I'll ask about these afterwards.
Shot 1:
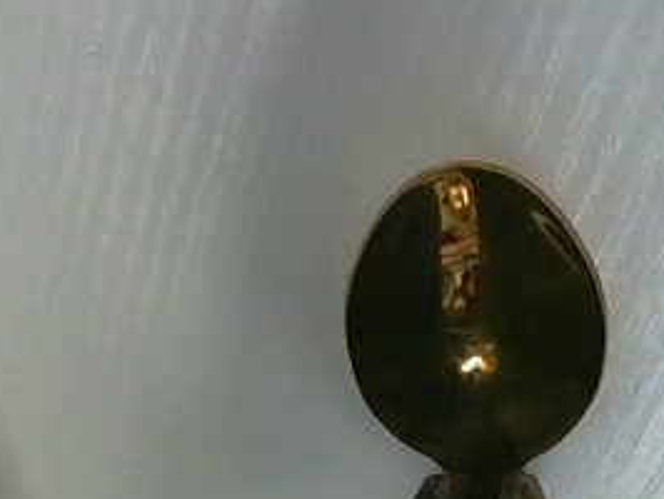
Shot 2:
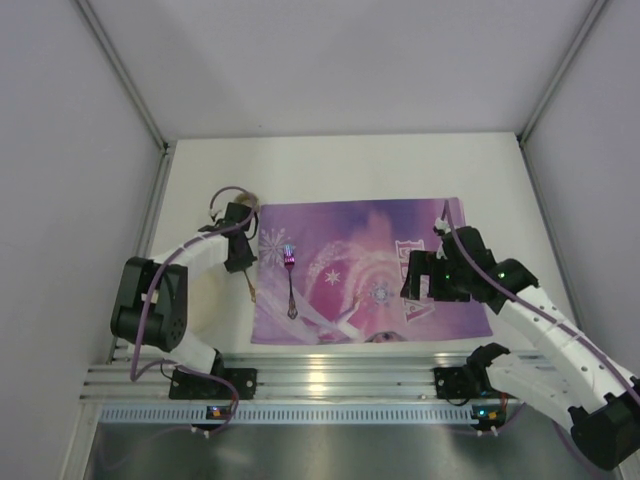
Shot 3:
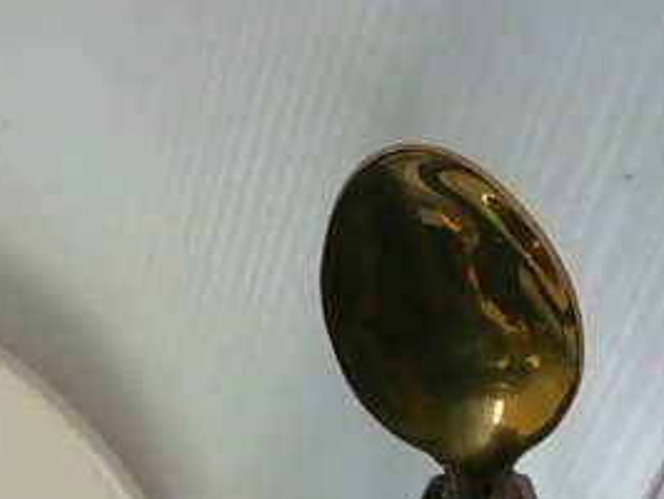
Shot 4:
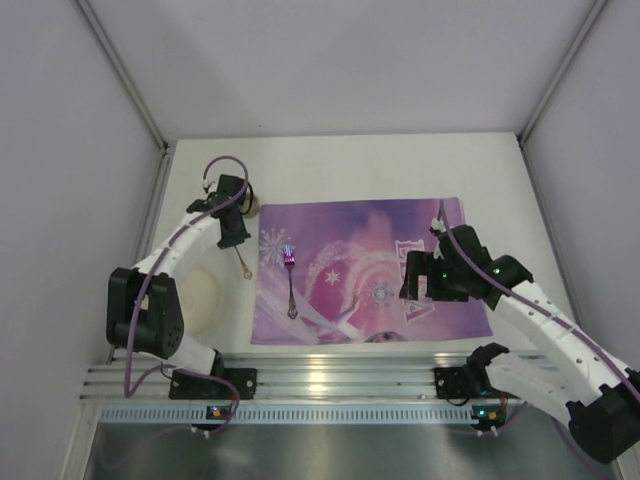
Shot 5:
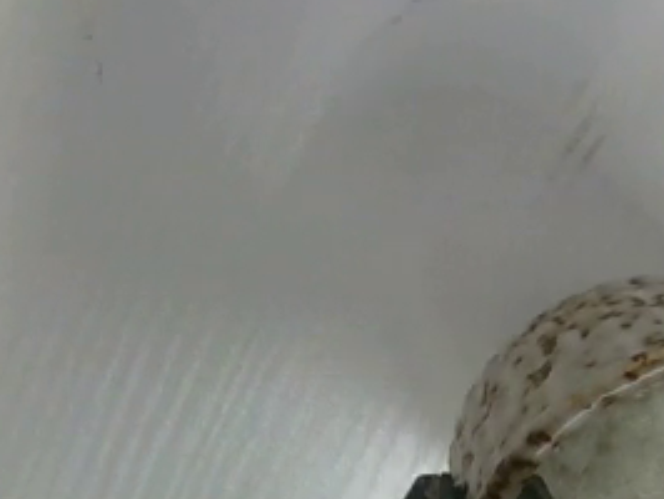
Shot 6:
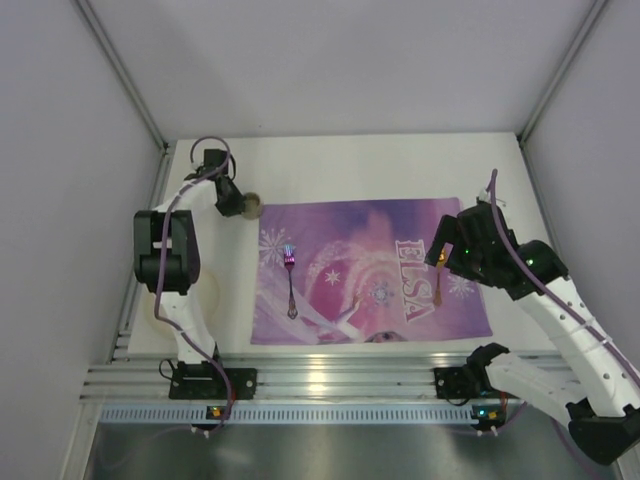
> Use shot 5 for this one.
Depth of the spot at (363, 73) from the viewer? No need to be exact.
16cm.
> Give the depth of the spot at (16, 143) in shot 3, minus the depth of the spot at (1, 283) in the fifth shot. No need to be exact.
7cm.
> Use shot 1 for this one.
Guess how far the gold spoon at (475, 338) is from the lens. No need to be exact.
13cm.
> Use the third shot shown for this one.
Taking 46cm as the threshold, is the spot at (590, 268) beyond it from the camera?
Nope.
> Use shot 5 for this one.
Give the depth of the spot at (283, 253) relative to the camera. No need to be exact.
17cm.
